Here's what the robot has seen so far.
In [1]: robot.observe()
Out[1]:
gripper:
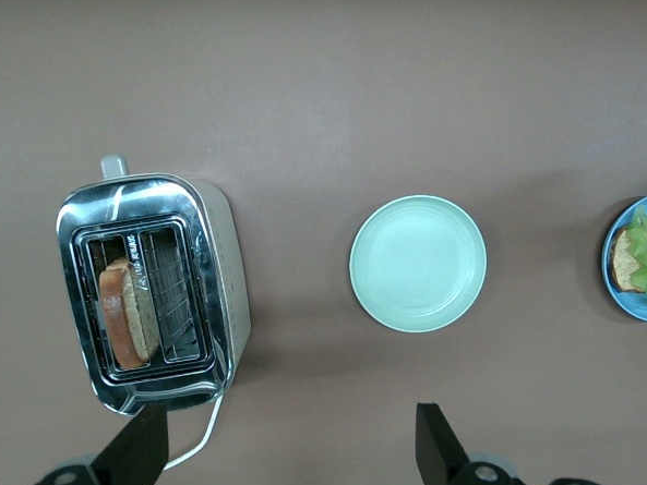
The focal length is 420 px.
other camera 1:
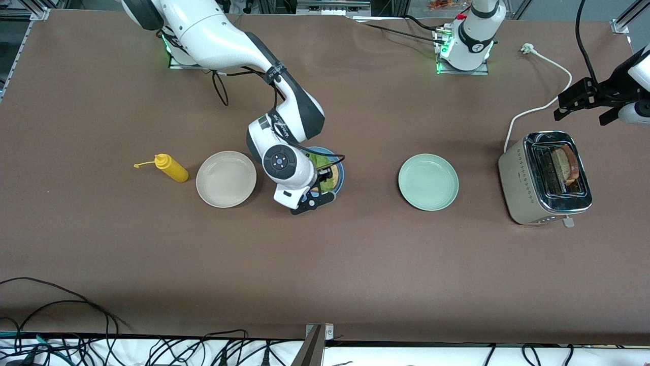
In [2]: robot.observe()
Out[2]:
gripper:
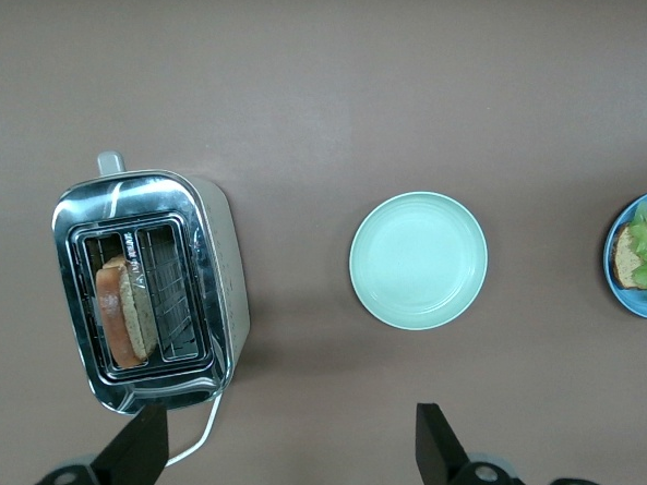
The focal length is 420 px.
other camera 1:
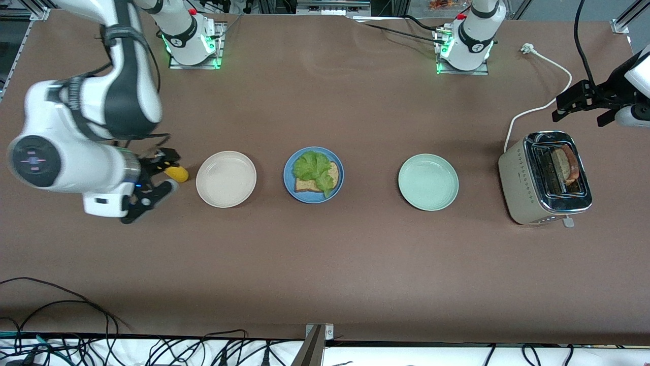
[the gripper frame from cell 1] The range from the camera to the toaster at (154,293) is 17.3in.
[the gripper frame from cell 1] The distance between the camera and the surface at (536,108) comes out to 24.3in.
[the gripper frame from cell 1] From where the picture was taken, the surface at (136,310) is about 16.0in away.
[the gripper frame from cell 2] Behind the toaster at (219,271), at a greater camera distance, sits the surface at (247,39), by 5.5in.
